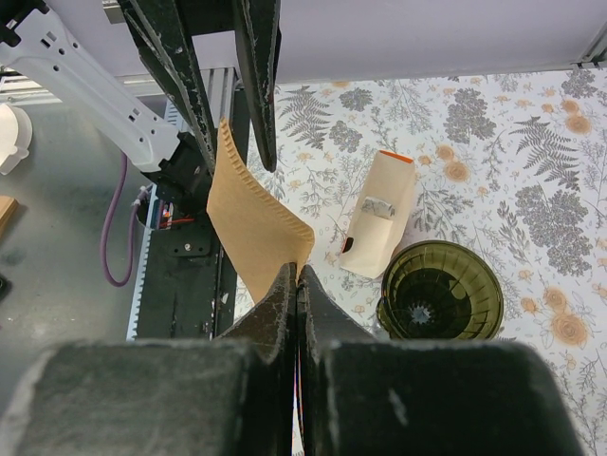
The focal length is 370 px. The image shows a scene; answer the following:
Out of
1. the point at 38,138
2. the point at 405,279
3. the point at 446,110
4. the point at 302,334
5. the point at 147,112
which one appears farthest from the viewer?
the point at 38,138

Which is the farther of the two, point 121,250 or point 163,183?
point 121,250

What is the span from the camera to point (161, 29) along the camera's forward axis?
131 mm

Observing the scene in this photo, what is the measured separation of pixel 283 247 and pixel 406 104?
0.62 m

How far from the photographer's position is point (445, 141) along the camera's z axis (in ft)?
2.12

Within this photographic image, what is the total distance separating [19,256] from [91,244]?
124 millimetres

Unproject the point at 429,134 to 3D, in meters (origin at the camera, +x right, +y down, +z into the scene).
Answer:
(0.225, -0.168, 0.655)

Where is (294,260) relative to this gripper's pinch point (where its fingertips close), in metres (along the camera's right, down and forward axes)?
(-0.001, -0.005, 0.004)

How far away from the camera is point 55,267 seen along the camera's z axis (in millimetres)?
600

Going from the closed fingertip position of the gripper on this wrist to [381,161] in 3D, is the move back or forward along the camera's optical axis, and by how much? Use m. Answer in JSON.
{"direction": "forward", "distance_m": 0.337}

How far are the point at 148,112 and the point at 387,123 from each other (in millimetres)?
408

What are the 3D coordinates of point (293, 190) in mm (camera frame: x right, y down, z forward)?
(-14, -65, 628)

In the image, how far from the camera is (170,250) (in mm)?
585

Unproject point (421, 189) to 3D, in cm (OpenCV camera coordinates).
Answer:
(19.7, -6.5, 61.0)

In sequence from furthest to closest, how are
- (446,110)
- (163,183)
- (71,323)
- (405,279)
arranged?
1. (446,110)
2. (71,323)
3. (163,183)
4. (405,279)

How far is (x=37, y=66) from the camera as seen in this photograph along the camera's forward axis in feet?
1.21

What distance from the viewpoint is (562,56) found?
0.74 metres

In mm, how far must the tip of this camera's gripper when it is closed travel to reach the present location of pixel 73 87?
382

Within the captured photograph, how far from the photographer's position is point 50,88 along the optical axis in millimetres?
394

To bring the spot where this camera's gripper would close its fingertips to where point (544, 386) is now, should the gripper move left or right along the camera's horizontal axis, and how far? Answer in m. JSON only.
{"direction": "right", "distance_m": 0.023}

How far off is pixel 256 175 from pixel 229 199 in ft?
1.65

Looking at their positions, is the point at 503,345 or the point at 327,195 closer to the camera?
the point at 503,345

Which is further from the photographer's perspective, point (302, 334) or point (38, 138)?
point (38, 138)

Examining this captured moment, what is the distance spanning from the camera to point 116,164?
2.213ft

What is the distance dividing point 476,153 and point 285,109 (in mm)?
350

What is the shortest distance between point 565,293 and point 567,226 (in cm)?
10.8

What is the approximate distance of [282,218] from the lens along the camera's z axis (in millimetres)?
143
